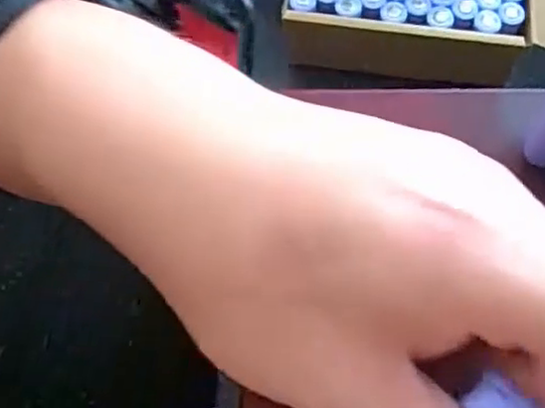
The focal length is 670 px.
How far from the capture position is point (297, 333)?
155mm

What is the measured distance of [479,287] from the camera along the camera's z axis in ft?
0.454

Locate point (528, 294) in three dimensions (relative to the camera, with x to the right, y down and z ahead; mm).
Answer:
(53, 19, 137)

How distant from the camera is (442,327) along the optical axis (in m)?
0.146

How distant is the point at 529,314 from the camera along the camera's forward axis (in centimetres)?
13.9

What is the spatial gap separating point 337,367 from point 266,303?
22 mm

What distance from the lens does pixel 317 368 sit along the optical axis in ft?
0.520

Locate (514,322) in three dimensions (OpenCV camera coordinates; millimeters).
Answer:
(51, 25, 141)

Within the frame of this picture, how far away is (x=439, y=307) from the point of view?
0.143 metres

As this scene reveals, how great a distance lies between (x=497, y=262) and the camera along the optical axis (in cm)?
13.7

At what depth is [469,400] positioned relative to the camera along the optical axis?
0.544ft

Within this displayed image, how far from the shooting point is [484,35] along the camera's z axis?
323 millimetres

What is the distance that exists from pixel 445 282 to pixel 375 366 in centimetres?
2.7

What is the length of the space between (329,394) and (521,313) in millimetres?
48

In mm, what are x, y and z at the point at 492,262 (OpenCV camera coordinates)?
(46, 12, 137)

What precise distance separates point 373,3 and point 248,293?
0.231 metres
